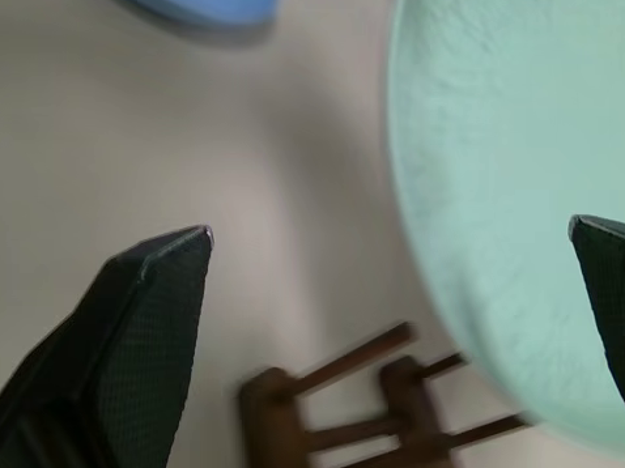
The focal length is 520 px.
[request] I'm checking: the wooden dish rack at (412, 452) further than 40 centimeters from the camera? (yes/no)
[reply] No
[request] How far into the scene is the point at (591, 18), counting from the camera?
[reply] The point at (591, 18) sits about 16.0 centimeters away.
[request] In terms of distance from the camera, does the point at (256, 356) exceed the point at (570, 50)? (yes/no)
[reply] Yes
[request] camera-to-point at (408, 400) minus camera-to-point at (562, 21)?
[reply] It's 11.7 centimeters deeper.
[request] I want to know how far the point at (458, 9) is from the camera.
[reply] About 14.4 centimeters.
